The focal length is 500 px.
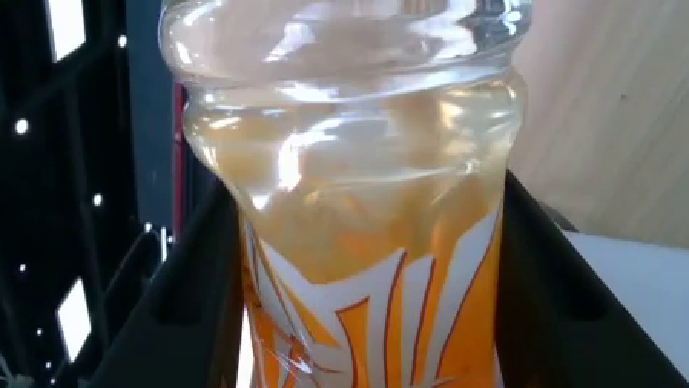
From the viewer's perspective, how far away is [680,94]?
213mm

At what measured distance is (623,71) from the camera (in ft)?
0.843

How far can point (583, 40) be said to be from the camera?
30.2 centimetres

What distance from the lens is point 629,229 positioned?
0.748ft

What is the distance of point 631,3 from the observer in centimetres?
26.0

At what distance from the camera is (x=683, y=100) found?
210mm

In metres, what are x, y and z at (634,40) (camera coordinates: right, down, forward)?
(0.142, -0.075, 0.251)

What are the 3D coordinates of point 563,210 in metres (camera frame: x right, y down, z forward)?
(0.123, 0.010, 0.288)

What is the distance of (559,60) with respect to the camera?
332 mm

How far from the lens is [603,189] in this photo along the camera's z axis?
0.253 m

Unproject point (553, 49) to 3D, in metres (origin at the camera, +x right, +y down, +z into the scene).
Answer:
(0.139, -0.097, 0.343)

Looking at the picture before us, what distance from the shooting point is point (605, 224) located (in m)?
0.247
